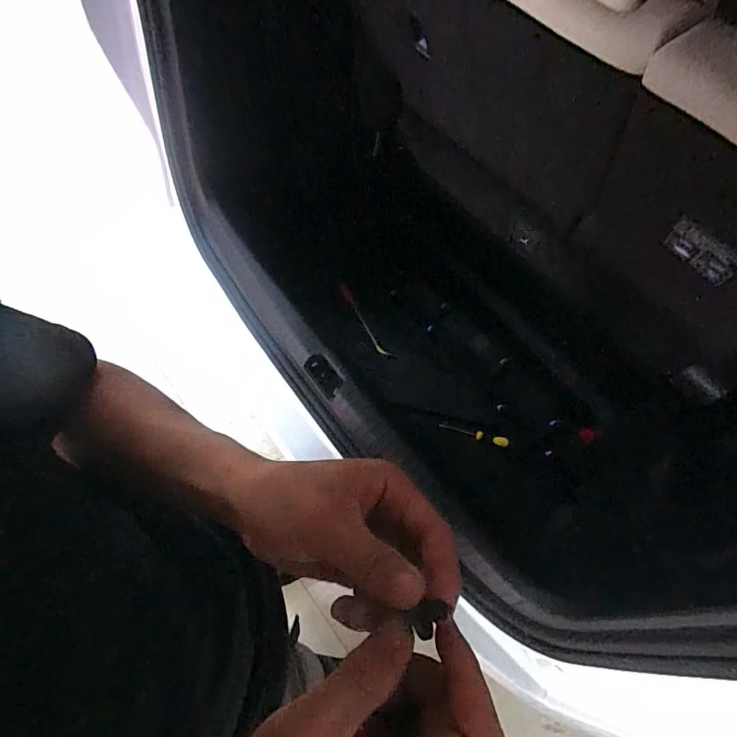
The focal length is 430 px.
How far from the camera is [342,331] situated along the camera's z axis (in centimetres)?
134.1

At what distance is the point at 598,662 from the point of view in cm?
55.6

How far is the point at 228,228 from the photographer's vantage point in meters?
1.037

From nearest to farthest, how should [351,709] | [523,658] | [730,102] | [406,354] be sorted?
[351,709], [730,102], [523,658], [406,354]

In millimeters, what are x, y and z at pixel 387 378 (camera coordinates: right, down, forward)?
(59, 32, 1342)

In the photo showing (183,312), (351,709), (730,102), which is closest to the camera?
(351,709)

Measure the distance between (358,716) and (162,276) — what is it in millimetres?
1116

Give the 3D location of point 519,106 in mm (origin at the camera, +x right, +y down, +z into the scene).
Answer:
(303, -525, 855)

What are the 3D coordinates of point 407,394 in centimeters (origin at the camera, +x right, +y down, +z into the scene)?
(11.9, 8.0, 131.9)

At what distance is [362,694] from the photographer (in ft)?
0.590

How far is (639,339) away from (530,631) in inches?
29.04

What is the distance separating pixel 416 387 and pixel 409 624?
44.54 inches

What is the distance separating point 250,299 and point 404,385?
56.2 cm

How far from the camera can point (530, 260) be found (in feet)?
3.559

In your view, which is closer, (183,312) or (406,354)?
(183,312)

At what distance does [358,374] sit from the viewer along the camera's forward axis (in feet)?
4.441

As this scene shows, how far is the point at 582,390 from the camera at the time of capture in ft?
3.648

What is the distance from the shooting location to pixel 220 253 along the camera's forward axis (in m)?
1.025

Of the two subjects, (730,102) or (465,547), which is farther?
(465,547)

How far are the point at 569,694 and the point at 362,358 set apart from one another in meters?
0.921

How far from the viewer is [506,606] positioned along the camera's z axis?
717 mm

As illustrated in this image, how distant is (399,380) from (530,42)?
0.864 metres

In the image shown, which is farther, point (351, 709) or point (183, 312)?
point (183, 312)
